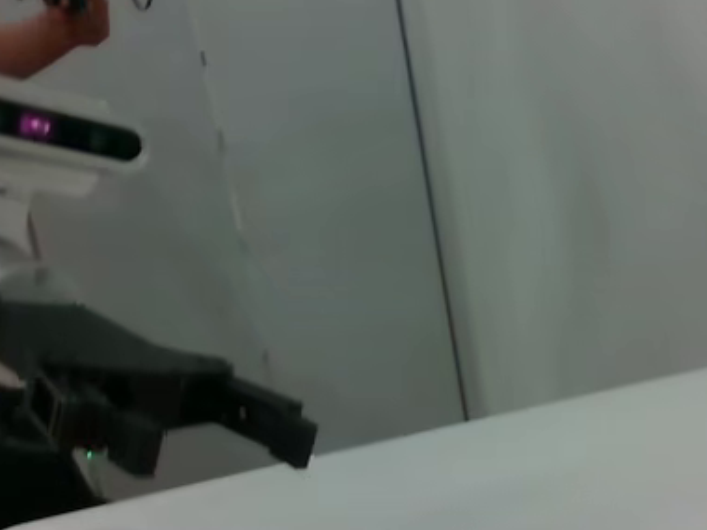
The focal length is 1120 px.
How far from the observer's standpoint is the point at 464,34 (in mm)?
1705

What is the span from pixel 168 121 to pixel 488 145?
0.64 metres

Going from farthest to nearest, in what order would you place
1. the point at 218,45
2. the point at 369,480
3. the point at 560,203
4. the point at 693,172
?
the point at 218,45 > the point at 560,203 > the point at 693,172 > the point at 369,480

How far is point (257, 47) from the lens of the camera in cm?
203.2

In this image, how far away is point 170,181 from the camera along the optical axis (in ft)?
6.80

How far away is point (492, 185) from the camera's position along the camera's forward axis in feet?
5.63

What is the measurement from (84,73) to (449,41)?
664mm

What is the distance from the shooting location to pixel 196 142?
206.0cm

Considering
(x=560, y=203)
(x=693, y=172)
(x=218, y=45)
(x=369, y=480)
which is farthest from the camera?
(x=218, y=45)

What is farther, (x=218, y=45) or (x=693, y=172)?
(x=218, y=45)

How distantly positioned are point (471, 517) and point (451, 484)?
6.4 centimetres

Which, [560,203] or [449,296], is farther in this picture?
[449,296]

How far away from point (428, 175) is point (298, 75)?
0.966 ft

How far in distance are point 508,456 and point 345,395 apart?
1.35 metres

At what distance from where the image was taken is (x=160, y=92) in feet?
6.69

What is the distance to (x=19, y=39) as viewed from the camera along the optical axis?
138.4cm

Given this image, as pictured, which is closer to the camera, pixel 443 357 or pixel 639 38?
pixel 639 38

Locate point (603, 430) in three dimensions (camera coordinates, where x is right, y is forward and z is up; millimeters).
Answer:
(190, 841, -126)

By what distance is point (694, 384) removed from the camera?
3.039 feet

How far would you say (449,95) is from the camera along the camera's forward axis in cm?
183.9

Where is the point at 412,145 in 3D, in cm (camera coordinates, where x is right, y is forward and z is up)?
(10.8, 207.7, 21.8)

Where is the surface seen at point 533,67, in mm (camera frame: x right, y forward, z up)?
(233, 1472, 256)

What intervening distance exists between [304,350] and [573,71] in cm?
94.9
